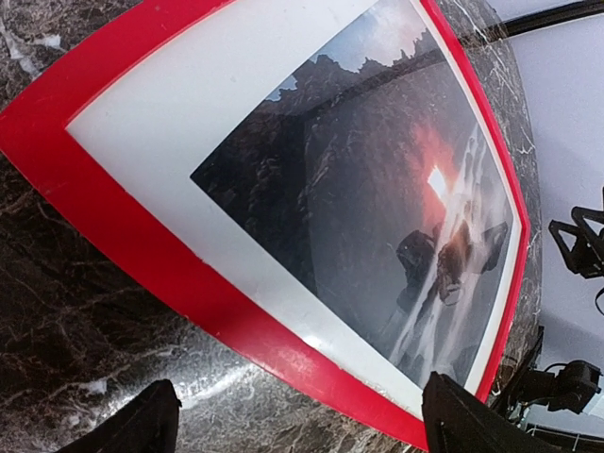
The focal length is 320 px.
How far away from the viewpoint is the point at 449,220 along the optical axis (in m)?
0.242

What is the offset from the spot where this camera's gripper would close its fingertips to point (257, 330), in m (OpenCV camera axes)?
(-0.018, -0.009, 0.043)

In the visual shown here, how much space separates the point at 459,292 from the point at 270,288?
0.627ft

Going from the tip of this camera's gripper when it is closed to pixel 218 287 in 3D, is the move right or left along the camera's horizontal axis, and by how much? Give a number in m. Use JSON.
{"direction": "left", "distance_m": 0.033}

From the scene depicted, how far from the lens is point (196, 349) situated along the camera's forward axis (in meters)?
0.127

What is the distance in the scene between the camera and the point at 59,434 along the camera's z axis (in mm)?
87

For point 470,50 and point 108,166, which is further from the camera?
point 470,50

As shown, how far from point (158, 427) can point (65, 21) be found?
0.511 ft

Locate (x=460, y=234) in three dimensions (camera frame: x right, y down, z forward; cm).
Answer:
(14.3, 0.6, 25.4)

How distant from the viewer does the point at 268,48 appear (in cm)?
14.6

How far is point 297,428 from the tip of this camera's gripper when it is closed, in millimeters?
87

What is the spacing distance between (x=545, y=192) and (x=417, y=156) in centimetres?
60.4

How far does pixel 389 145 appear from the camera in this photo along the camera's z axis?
19.6 centimetres

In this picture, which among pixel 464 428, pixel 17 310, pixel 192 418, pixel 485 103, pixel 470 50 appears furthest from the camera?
pixel 470 50

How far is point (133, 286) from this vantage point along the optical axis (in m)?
0.113

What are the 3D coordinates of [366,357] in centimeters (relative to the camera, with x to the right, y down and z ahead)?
(4.3, 7.6, 17.8)

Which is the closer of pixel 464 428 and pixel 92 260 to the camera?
pixel 464 428

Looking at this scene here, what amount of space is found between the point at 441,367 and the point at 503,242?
0.618ft

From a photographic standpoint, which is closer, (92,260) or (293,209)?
(92,260)

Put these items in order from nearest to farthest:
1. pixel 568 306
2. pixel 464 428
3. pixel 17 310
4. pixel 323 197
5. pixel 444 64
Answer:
1. pixel 464 428
2. pixel 17 310
3. pixel 323 197
4. pixel 444 64
5. pixel 568 306

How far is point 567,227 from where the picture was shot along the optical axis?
360 mm

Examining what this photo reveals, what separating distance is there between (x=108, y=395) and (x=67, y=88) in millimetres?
118

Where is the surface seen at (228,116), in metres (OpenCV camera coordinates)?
(-0.028, -0.049, 0.134)

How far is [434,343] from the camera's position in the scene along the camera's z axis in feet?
0.743

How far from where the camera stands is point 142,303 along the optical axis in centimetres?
11.5

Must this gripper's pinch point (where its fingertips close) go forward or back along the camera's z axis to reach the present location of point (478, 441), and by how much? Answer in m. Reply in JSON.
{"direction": "back", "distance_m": 0.035}
